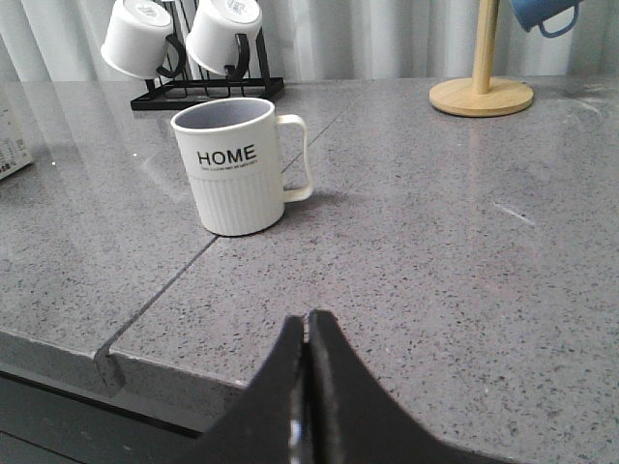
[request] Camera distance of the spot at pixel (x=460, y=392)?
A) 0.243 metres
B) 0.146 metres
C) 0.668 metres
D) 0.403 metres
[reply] A
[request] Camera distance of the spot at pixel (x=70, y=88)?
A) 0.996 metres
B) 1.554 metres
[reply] A
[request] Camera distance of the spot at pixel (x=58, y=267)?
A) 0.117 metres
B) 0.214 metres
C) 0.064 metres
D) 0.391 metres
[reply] D
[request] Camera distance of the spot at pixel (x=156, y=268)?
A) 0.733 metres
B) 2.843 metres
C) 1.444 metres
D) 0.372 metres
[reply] D
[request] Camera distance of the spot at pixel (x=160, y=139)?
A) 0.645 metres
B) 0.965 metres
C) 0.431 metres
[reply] A
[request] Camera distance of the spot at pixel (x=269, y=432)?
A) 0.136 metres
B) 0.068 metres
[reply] B
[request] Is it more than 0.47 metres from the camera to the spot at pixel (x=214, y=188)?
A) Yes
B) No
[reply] B
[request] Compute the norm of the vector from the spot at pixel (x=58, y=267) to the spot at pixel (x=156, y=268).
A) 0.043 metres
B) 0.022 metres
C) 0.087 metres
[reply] C
